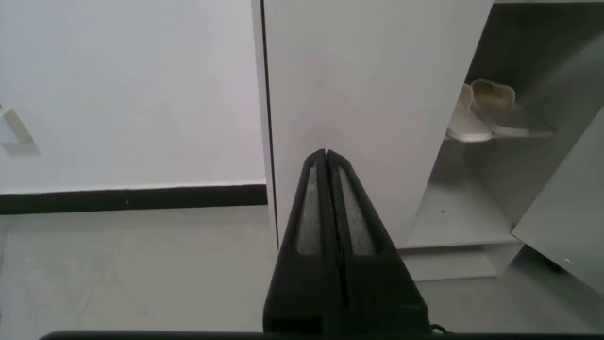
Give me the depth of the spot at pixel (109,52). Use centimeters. 57.4 centimeters
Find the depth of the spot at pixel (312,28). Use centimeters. 31.0 centimeters
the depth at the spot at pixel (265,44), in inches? 12.3 inches
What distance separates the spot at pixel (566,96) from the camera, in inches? 19.7 inches
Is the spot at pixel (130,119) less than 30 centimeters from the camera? No
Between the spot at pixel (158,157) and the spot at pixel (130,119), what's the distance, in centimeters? 10.5 centimeters
